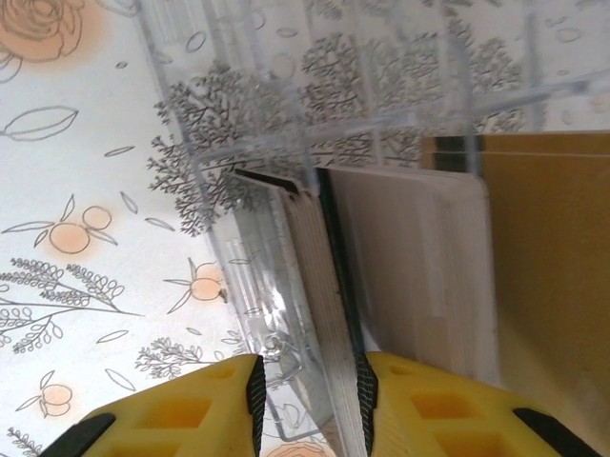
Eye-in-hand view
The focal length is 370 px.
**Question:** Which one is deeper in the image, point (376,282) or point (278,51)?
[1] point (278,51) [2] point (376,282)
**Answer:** 1

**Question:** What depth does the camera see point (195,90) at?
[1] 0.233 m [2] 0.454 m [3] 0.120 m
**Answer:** 3

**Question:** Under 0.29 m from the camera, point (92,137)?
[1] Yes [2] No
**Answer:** 1

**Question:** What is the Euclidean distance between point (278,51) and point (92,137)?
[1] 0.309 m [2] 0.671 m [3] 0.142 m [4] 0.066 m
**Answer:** 4

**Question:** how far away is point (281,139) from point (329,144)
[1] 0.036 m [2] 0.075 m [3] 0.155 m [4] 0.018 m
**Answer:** 4

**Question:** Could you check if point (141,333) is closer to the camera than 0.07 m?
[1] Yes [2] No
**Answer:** 2

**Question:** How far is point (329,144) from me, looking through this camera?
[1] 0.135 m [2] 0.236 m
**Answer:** 1

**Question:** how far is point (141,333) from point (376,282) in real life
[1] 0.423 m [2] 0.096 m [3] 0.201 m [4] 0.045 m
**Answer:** 2

